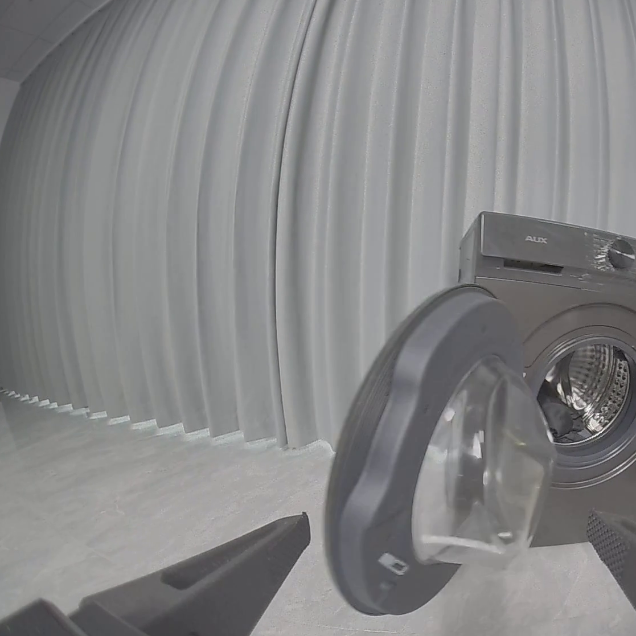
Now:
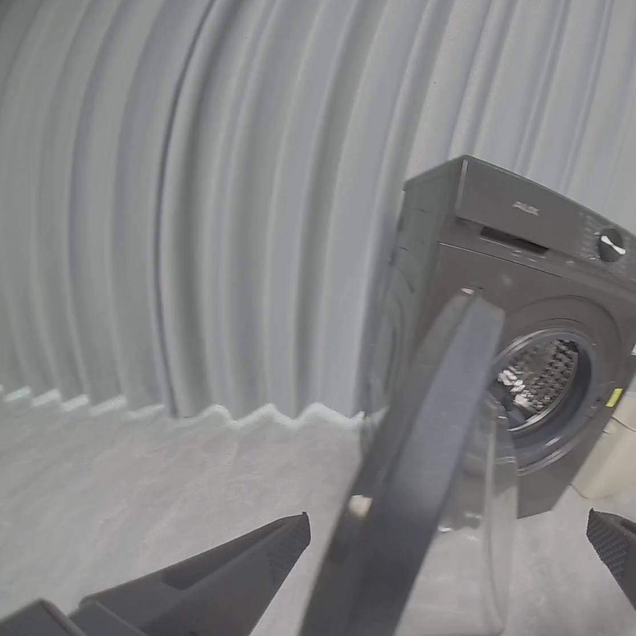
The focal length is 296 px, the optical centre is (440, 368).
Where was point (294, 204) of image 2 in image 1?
[378, 273]
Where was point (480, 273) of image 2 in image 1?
[509, 295]
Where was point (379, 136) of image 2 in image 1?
[436, 212]
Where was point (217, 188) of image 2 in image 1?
[318, 266]
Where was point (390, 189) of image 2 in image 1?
[451, 252]
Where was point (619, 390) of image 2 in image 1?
out of view
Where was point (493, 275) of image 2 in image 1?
[522, 295]
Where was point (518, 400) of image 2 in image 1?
[585, 420]
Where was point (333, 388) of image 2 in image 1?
hidden
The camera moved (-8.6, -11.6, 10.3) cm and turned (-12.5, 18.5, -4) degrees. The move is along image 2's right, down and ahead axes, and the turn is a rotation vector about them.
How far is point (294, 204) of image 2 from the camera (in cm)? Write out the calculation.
Match in image 1: (378, 273)
Lens distortion: too large to triangulate
Depth by eye: about 69.3 cm
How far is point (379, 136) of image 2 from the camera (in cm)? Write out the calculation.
Match in image 1: (436, 212)
Lens distortion: too large to triangulate
Depth by eye: about 67.4 cm
